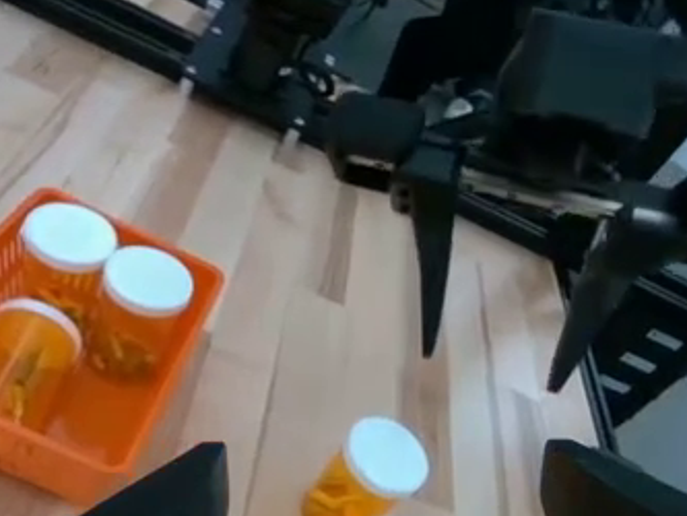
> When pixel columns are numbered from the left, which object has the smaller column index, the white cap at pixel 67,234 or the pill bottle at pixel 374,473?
The white cap.
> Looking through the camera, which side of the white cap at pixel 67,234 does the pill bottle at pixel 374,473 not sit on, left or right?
Left.
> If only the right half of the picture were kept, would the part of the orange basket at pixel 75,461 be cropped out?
Yes.
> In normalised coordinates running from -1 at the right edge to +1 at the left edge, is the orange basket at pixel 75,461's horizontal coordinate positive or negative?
Positive.
